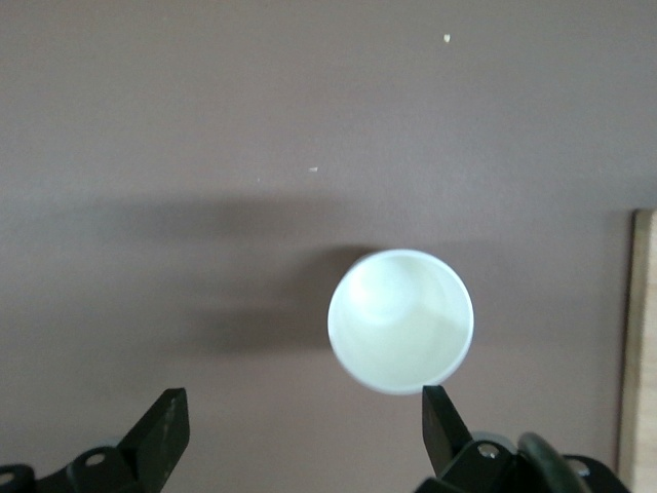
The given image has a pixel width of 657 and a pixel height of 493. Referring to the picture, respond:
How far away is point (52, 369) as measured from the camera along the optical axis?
29.4 centimetres

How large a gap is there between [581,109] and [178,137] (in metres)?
0.281

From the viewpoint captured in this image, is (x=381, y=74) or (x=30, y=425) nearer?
(x=381, y=74)

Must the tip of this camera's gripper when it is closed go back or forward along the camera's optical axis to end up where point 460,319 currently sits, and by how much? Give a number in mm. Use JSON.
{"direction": "forward", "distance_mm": 62}

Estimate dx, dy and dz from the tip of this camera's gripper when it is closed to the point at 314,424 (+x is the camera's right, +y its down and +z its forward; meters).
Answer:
(-0.002, 0.073, 0.133)

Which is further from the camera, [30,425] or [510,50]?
[30,425]

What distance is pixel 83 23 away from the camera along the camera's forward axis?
26.8 centimetres

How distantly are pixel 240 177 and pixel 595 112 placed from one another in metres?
0.251

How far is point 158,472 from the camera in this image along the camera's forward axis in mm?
123

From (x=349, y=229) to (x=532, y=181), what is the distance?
0.435 ft

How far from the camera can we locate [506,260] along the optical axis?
283 mm

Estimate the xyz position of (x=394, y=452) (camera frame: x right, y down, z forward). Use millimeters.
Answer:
(48, 155, 299)

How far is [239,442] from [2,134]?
0.917 ft

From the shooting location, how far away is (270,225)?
0.925 ft

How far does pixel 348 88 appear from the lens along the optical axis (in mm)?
272

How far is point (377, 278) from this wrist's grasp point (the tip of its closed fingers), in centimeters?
13.1

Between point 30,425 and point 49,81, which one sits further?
point 30,425

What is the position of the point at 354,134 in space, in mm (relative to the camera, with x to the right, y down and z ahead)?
(16, -79, 275)

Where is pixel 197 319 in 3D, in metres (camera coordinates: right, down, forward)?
(-0.097, 0.052, 0.289)

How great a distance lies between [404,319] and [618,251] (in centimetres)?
16.2

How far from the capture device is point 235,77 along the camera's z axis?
0.272 m

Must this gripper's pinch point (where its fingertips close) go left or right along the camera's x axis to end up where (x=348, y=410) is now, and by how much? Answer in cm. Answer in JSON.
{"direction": "right", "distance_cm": 2.4}

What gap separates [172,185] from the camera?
279mm

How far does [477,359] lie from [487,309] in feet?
0.125

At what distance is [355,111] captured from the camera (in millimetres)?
273
